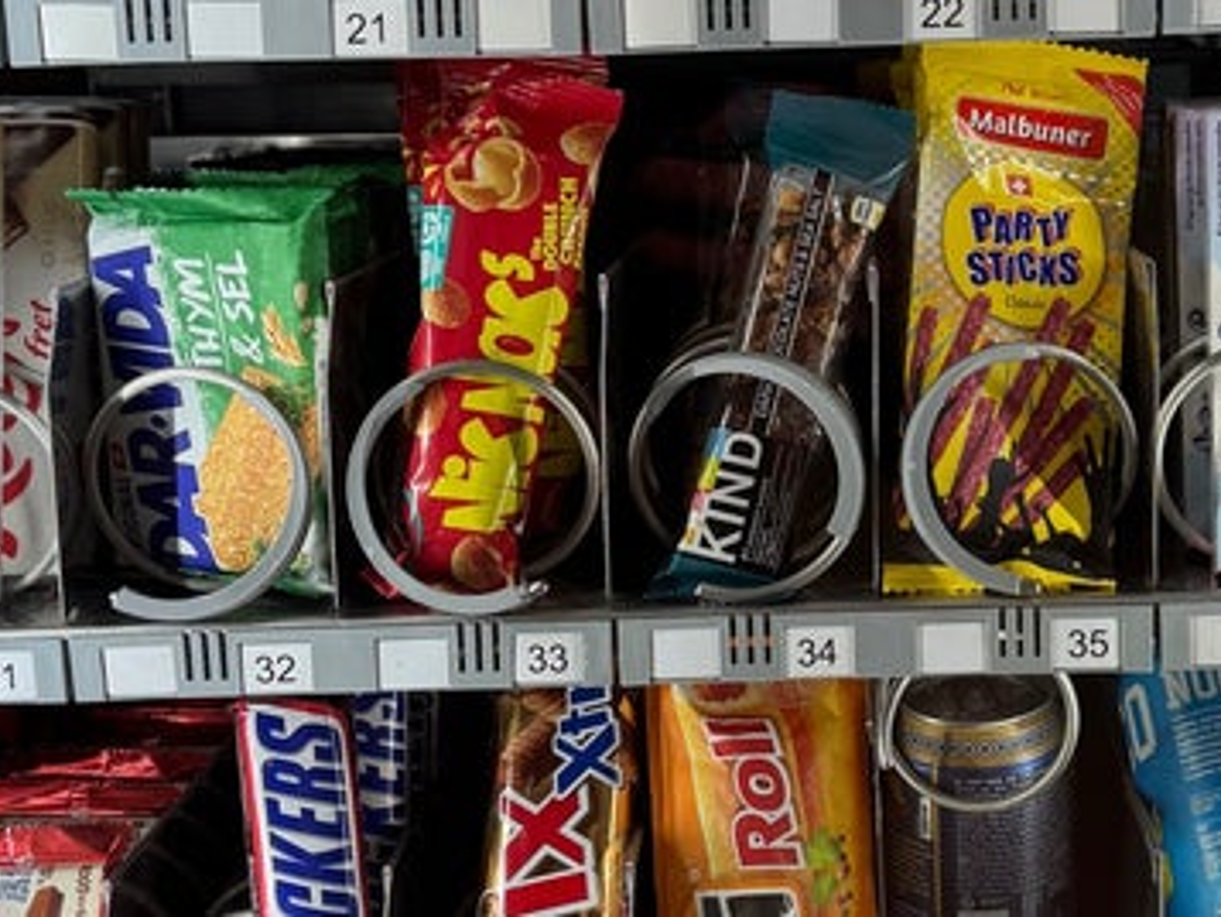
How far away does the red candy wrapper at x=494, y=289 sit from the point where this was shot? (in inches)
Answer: Around 39.0in
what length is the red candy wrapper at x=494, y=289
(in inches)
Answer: Around 6.5in
